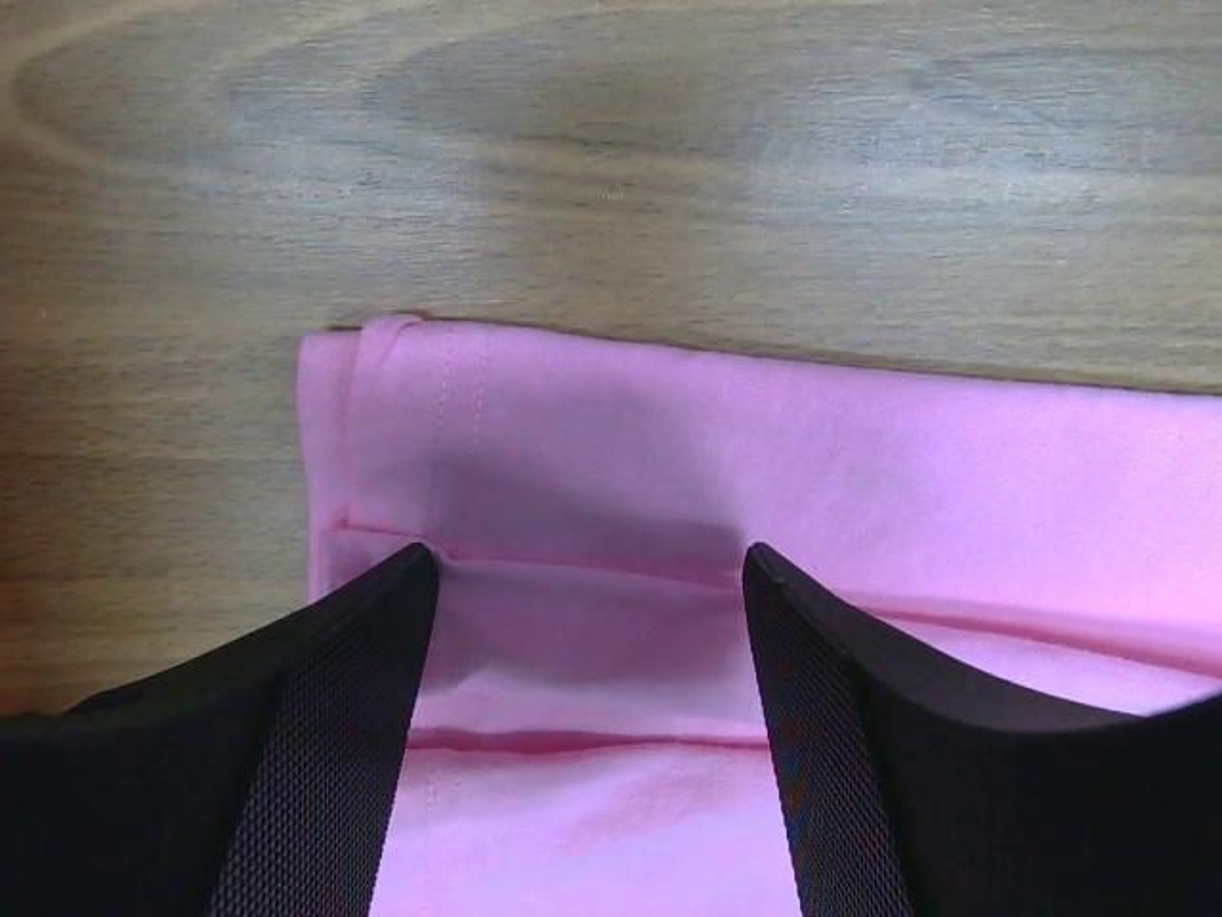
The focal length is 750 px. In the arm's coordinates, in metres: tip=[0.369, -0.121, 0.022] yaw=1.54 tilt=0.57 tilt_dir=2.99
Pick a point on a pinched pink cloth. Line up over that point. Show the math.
Pinched pink cloth: pixel (592, 486)
Spot straight below the gripper: (582, 548)
Offset right in the image ≈ 0.003 m
Offset up in the image ≈ 0.014 m
Image right, in the arm's axes = (cos(yaw), sin(yaw)) = (cos(1.54), sin(1.54)) = (0.031, 1.000)
Image up, in the arm's axes = (-sin(yaw), cos(yaw)) = (-1.000, 0.031)
Move = offset right × image right + offset up × image up = 0.003 × (0.031, 1.000) + 0.014 × (-1.000, 0.031) = (-0.014, 0.003) m
New position = tip + move = (0.369, -0.121) + (-0.014, 0.003) = (0.355, -0.118) m
Length of the move = √((-0.014)² + 0.003²) = 0.014 m
Lined up to begin with (within 0.02 m)? 0.014 < 0.02, so yes
